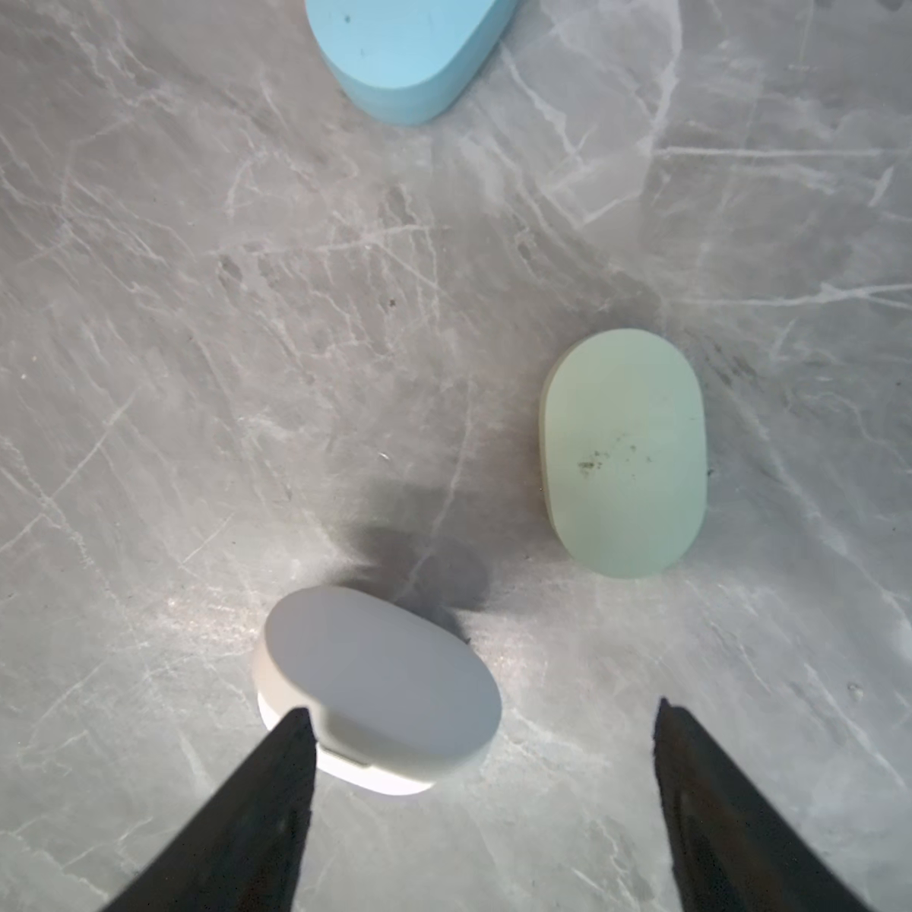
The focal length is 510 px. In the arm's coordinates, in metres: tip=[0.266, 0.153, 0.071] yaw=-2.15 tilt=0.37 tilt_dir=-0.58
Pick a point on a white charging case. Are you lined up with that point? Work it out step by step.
White charging case: pixel (394, 685)
Going straight down, the gripper lands at: (490, 604)
Error right in the picture ≈ -0.022 m
Error up in the picture ≈ -0.003 m
Picture right, in the arm's axes = (cos(yaw), sin(yaw)) = (cos(-2.15), sin(-2.15)) = (-0.547, -0.837)
Picture up, in the arm's axes = (-sin(yaw), cos(yaw)) = (0.837, -0.547)
Move = error right × picture right + error up × picture up = -0.022 × (-0.547, -0.837) + (-0.003) × (0.837, -0.547) = (0.010, 0.020) m
New position = tip + move = (0.266, 0.153) + (0.010, 0.020) = (0.276, 0.173) m
Distance to move = √(0.010² + 0.020²) = 0.022 m
Lined up (within 0.02 m)? 0.022 ≥ 0.02, so no
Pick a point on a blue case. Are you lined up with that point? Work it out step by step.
Blue case: pixel (404, 52)
Going straight down, the gripper lands at: (490, 604)
Error right in the picture ≈ -0.021 m
Error up in the picture ≈ 0.132 m
Picture right, in the arm's axes = (cos(yaw), sin(yaw)) = (cos(-2.15), sin(-2.15)) = (-0.547, -0.837)
Picture up, in the arm's axes = (-sin(yaw), cos(yaw)) = (0.837, -0.547)
Move = error right × picture right + error up × picture up = -0.021 × (-0.547, -0.837) + 0.132 × (0.837, -0.547) = (0.122, -0.055) m
New position = tip + move = (0.266, 0.153) + (0.122, -0.055) = (0.388, 0.098) m
Distance to move = √(0.122² + (-0.055)²) = 0.134 m
Lined up (within 0.02 m)? 0.134 ≥ 0.02, so no
